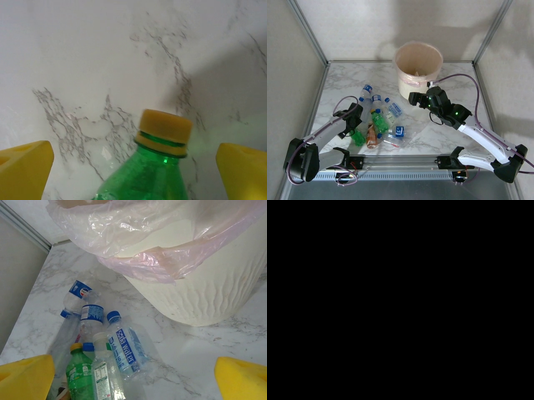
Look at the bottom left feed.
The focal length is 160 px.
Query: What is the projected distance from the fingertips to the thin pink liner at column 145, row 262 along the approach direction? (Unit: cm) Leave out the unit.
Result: 7.3
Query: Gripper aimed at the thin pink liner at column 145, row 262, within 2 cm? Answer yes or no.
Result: no
